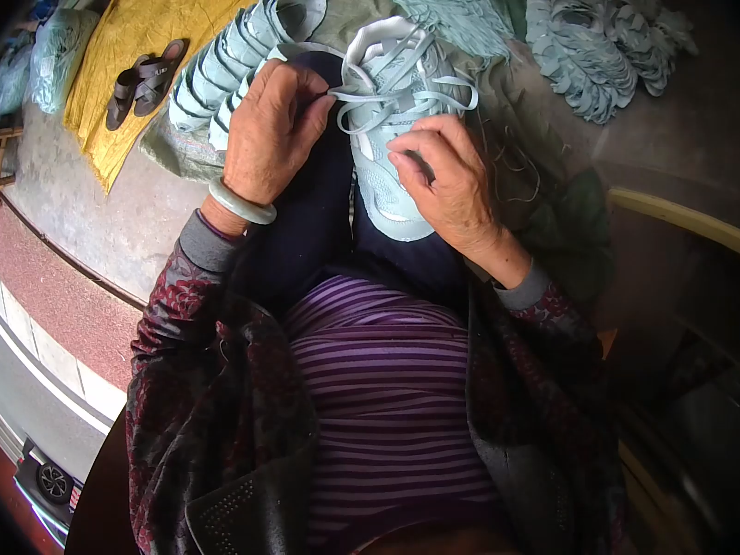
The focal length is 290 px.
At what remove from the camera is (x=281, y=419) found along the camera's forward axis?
6.93 inches

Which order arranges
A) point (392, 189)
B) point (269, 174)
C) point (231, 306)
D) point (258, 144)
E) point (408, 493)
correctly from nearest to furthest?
1. point (408, 493)
2. point (258, 144)
3. point (269, 174)
4. point (392, 189)
5. point (231, 306)

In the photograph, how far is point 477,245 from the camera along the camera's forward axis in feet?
0.83

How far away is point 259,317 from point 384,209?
181 mm

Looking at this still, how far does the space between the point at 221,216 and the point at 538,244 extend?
33.51 inches

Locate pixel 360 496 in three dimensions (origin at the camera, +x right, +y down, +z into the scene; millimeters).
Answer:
(-7, 135, 138)

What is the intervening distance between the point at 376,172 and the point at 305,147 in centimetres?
9.3

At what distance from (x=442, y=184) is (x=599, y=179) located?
3.496ft

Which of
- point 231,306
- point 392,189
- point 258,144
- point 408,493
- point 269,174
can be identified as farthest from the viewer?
point 231,306

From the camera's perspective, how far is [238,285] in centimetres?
31.9

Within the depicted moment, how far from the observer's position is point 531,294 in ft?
0.86

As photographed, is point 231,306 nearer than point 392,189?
No

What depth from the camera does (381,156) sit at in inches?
10.67

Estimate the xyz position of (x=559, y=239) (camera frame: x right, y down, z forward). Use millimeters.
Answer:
(597, -120, 747)

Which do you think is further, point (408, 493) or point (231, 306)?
point (231, 306)

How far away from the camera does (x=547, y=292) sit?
0.26 metres

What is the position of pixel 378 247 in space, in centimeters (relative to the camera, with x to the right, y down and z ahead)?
(1.1, -3.7, 35.0)

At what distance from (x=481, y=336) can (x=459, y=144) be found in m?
0.19

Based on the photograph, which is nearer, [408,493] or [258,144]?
[408,493]

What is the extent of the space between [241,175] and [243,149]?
24 mm

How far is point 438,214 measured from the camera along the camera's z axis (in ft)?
0.80

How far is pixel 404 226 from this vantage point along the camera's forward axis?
0.31 metres

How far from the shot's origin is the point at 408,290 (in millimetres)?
339
